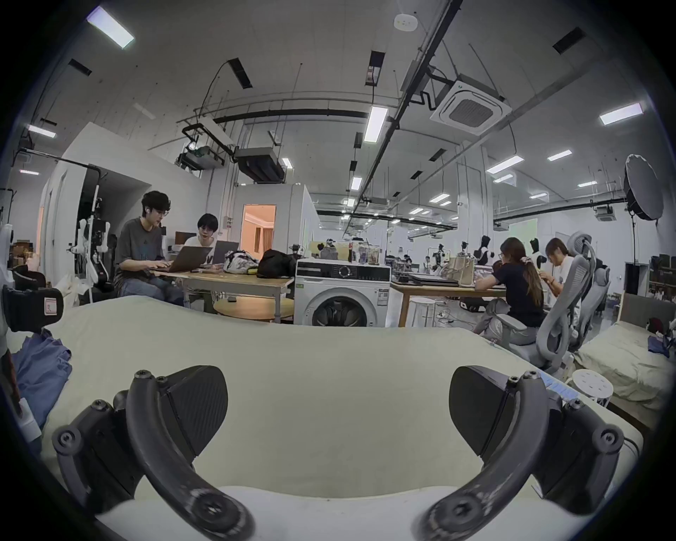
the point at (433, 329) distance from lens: 91 cm.
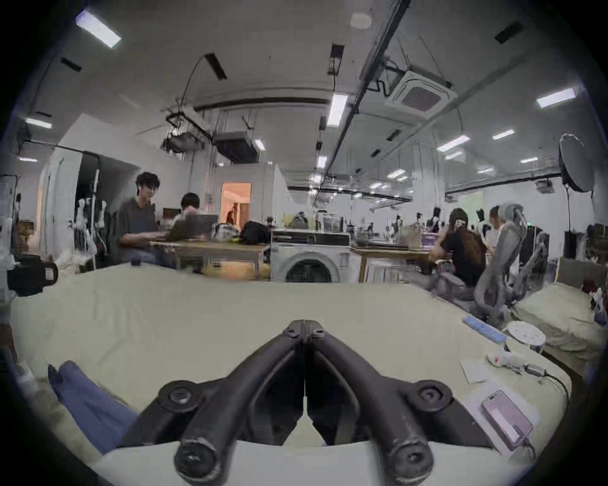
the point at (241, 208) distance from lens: 626 cm.
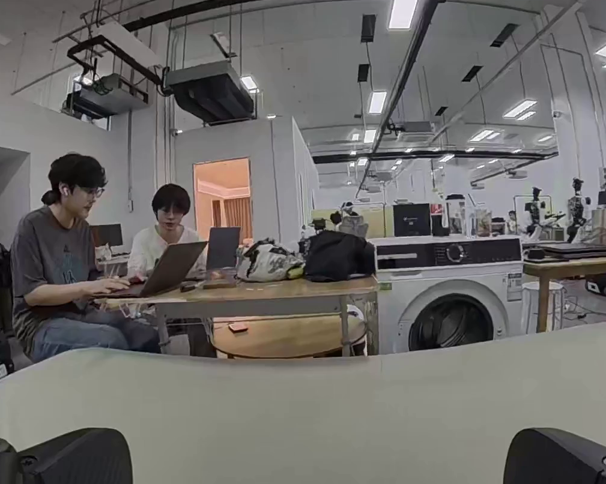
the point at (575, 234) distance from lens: 410 cm.
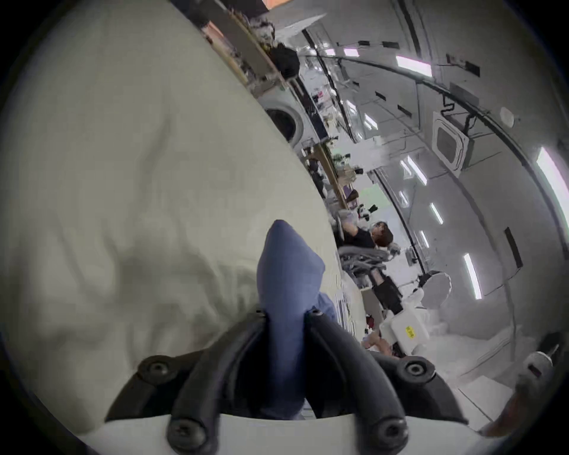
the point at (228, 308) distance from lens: 19 cm.
